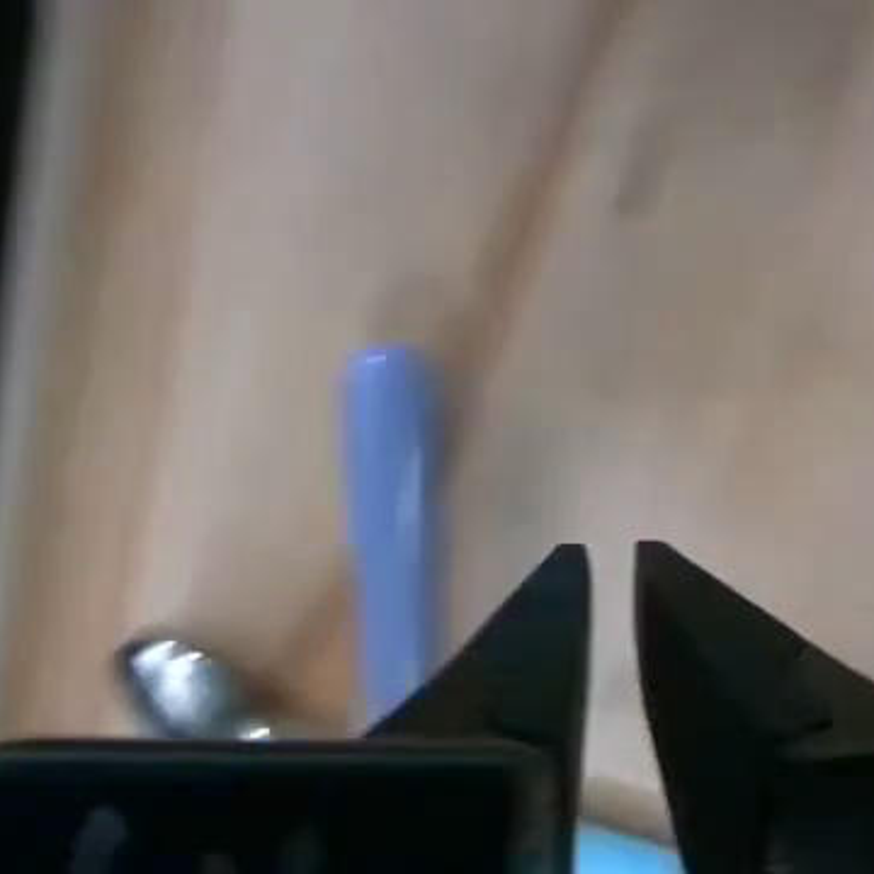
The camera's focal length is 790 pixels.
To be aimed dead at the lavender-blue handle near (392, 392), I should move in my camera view up.
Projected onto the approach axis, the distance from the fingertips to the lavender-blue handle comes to 31 millimetres.
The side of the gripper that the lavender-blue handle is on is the left.
